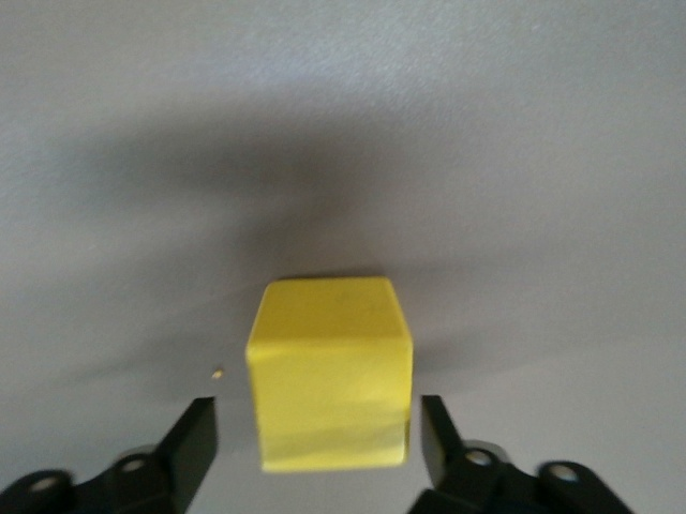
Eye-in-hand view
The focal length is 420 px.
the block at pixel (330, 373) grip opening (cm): 5.0
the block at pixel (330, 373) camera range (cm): 12.9
